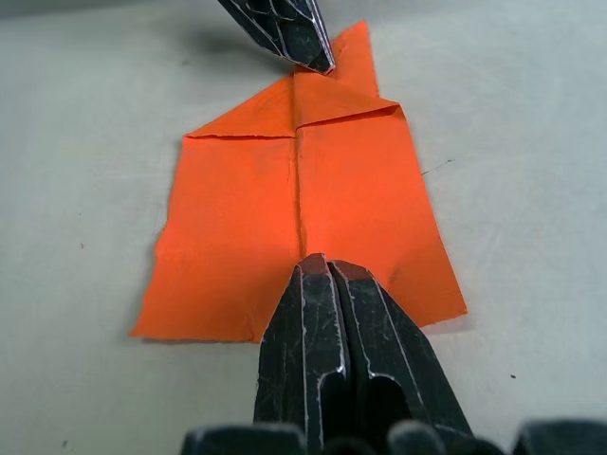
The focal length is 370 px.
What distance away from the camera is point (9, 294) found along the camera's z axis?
115 mm

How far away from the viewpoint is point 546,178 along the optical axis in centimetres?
12.0

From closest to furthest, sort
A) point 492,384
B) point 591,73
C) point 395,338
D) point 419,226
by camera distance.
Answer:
point 395,338
point 492,384
point 419,226
point 591,73

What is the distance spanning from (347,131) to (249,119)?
0.124ft

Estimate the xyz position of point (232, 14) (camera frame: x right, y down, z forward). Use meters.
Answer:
(-0.029, -0.084, 0.146)

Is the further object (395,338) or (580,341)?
(580,341)

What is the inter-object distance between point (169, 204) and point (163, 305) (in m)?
0.04

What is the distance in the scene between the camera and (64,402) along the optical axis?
9.6 centimetres

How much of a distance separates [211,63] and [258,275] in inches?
4.51

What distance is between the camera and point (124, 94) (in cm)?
16.4

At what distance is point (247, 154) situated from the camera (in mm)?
131

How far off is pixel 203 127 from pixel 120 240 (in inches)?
2.13

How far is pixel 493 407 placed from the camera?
0.287ft

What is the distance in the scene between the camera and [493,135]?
0.13m

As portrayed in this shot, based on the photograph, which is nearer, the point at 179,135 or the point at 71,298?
the point at 71,298

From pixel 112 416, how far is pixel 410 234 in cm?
9.4

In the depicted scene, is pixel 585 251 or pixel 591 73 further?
pixel 591 73

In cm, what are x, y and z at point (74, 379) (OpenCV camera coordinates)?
(-6.3, 4.1, 9.9)

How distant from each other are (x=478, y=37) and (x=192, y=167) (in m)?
0.13

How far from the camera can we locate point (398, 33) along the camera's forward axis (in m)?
0.16

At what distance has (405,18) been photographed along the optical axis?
0.547ft

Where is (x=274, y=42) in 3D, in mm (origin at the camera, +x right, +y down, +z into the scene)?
(-13, -74, 149)

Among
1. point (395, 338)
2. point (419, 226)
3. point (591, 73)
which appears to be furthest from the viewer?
point (591, 73)
